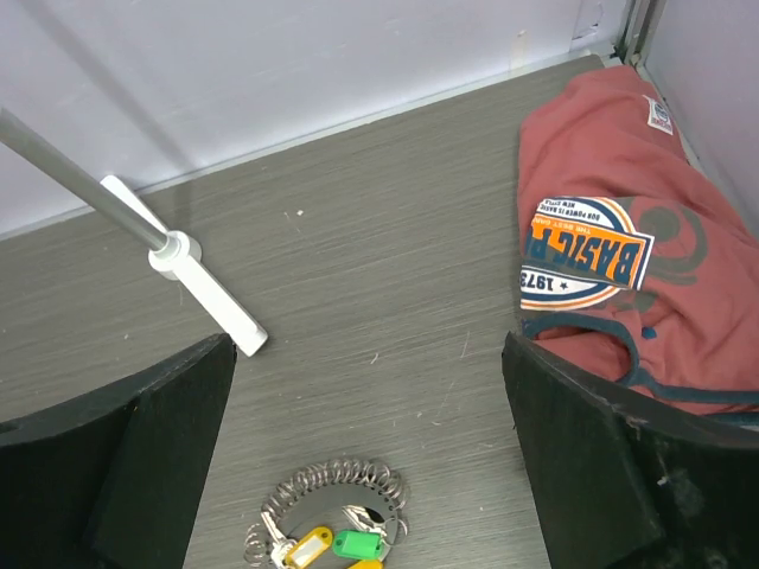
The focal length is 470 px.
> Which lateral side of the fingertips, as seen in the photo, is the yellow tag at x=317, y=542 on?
left
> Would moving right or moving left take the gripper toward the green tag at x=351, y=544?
left
